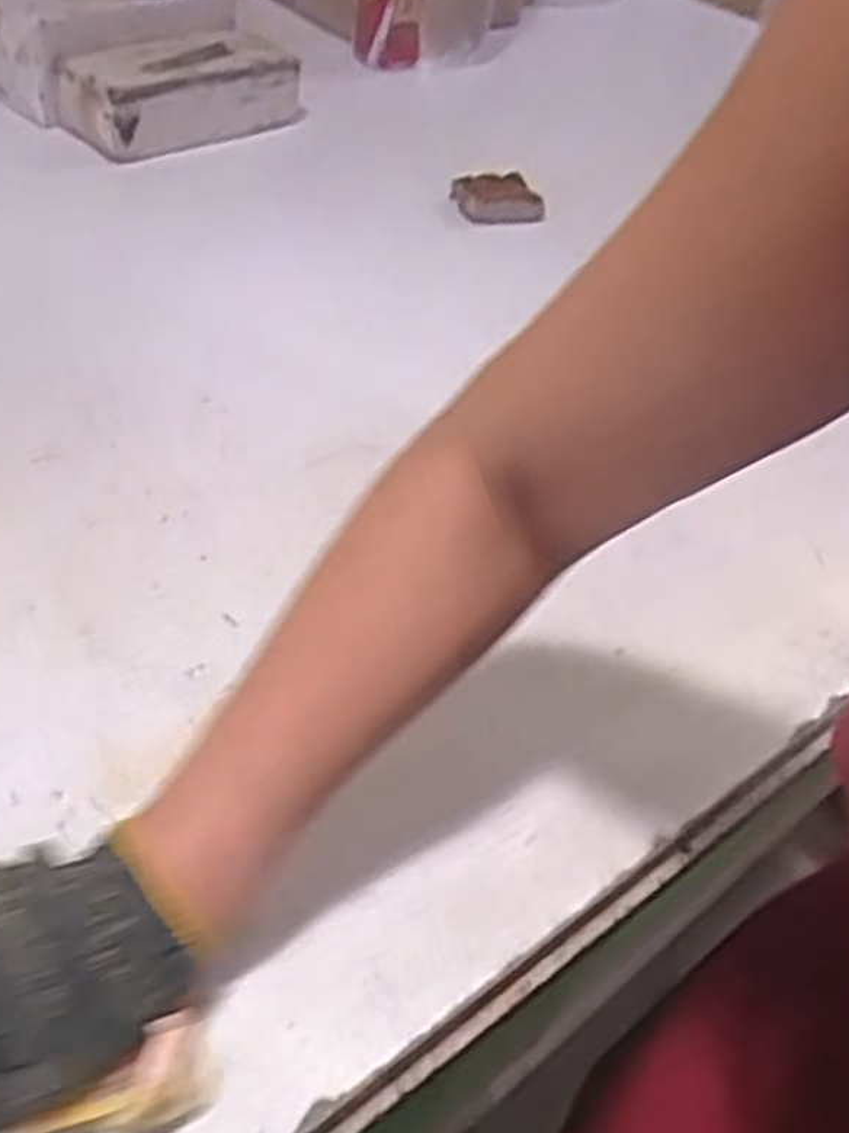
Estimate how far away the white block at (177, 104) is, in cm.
97.9
